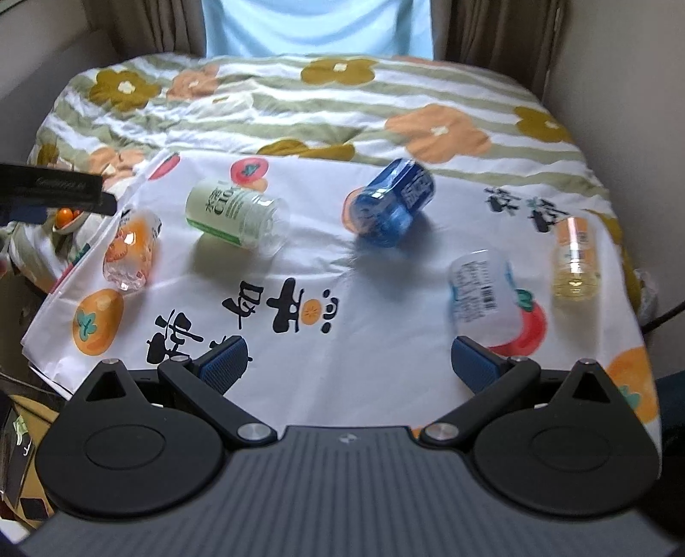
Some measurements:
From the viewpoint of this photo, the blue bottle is 30.6 cm away.
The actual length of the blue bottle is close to 10.0 cm.
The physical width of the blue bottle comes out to 5.7 cm.
